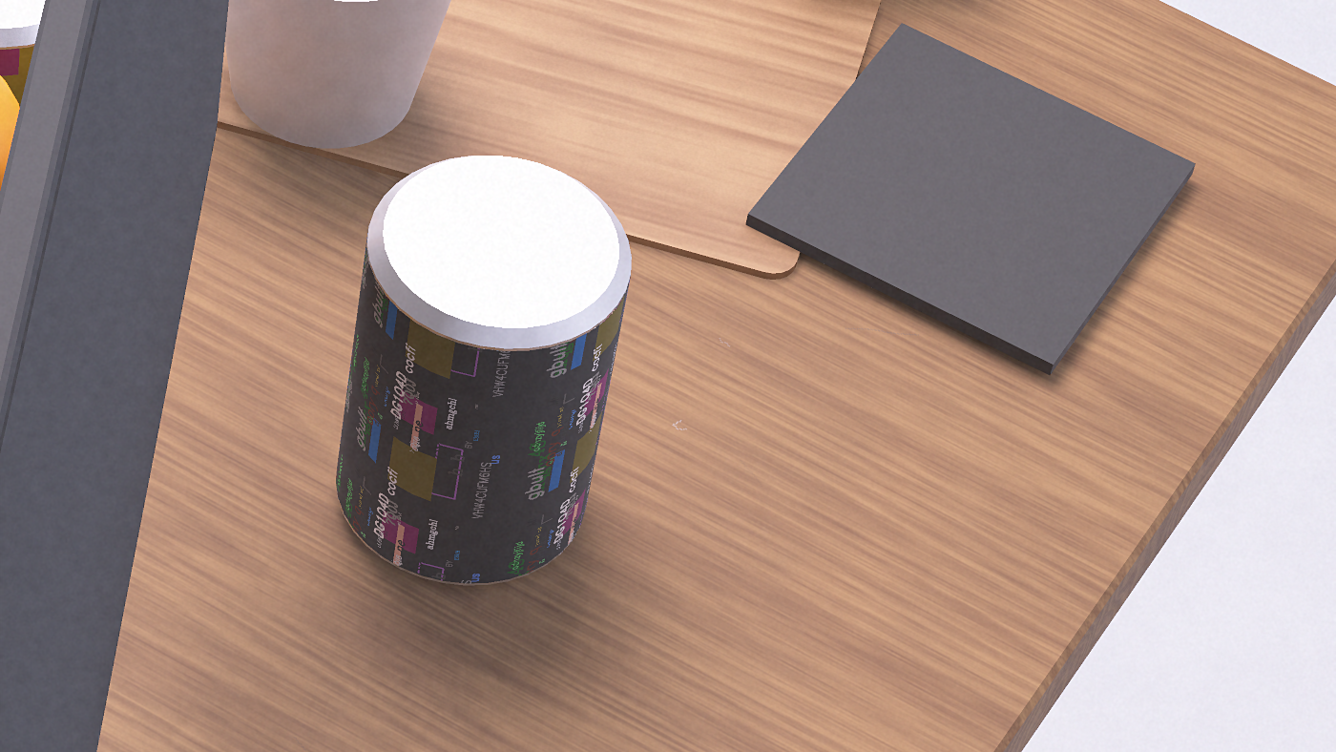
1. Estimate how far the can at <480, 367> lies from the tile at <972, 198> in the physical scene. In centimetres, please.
25 centimeters
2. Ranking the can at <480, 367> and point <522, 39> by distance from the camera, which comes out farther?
point <522, 39>
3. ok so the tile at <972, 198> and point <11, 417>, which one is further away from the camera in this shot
the tile at <972, 198>
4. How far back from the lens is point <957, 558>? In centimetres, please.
138 centimeters
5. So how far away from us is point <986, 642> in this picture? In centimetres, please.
136 centimeters
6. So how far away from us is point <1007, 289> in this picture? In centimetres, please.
145 centimeters
